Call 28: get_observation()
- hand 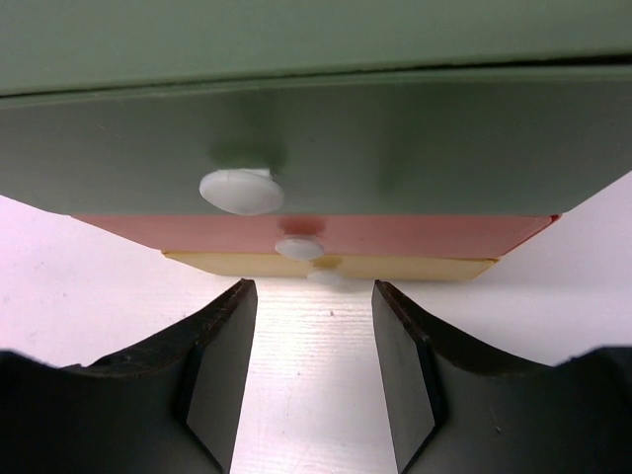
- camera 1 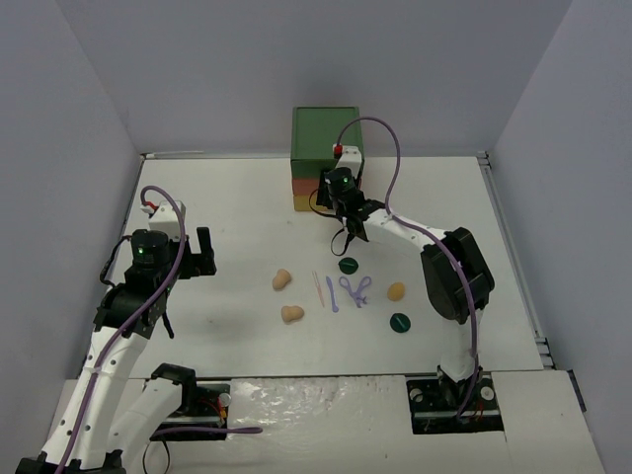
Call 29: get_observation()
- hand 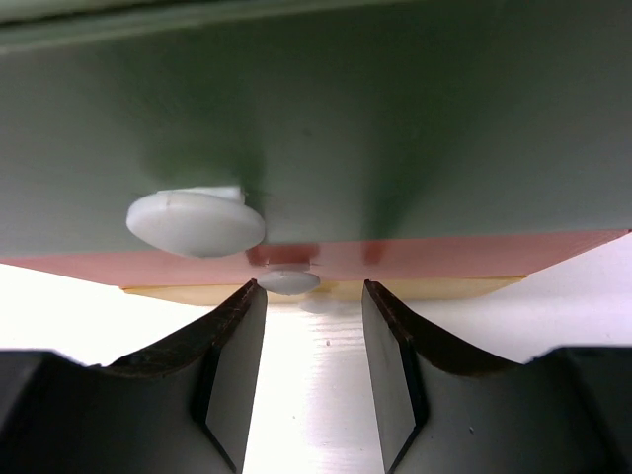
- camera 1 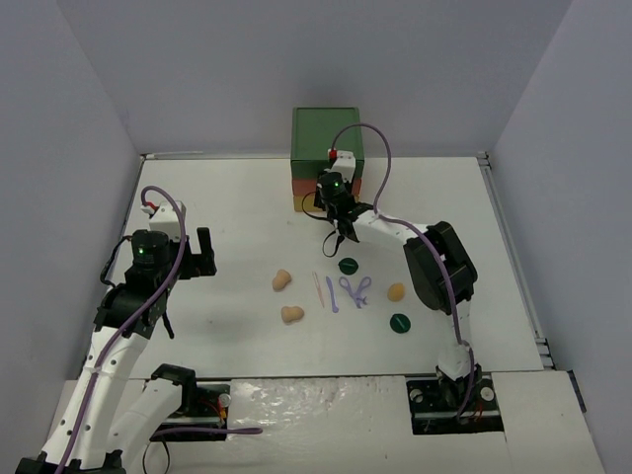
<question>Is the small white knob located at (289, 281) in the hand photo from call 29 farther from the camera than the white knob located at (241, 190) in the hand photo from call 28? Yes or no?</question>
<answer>Yes</answer>
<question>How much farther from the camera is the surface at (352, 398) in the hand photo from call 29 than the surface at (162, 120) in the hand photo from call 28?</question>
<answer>5.7 inches</answer>
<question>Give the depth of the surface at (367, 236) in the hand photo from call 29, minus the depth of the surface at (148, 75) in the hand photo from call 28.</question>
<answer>1.0 inches</answer>
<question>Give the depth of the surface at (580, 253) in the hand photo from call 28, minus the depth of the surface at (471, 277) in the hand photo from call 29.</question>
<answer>3.8 inches</answer>
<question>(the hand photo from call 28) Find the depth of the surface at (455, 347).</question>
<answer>3.2 inches</answer>
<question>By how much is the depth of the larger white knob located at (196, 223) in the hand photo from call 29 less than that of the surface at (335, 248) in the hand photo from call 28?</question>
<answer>4.7 inches</answer>
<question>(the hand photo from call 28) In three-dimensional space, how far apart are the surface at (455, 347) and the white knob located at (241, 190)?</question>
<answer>2.3 inches</answer>
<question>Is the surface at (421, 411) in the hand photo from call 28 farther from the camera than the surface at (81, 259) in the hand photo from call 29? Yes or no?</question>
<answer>No</answer>
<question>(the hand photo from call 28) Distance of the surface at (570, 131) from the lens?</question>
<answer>2.8 inches</answer>
